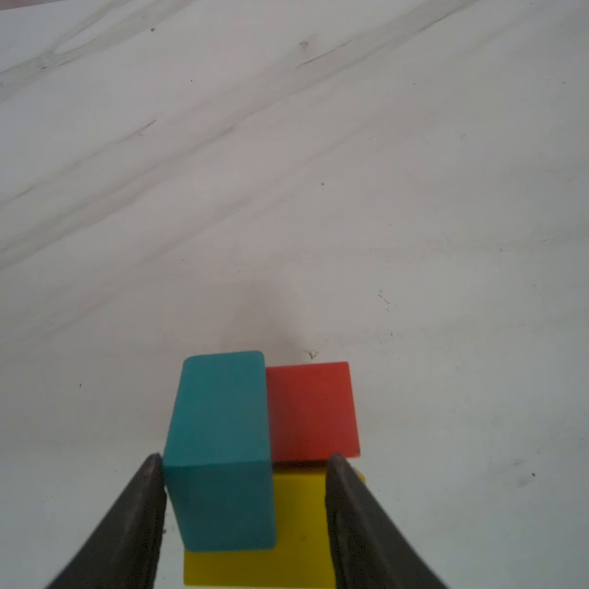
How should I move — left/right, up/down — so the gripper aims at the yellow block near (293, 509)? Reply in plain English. Aligning the claw with the yellow block near (293, 509) in the gripper's frame takes 0.7 inches to the right and 0.9 inches down.
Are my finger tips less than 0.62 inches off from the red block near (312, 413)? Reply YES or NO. NO
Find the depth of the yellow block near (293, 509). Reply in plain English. The yellow block near (293, 509) has a depth from the camera of 4.3 inches.
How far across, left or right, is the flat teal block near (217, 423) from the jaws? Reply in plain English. The lateral offset of the flat teal block near (217, 423) from the gripper fingertips is 0.3 inches to the left.
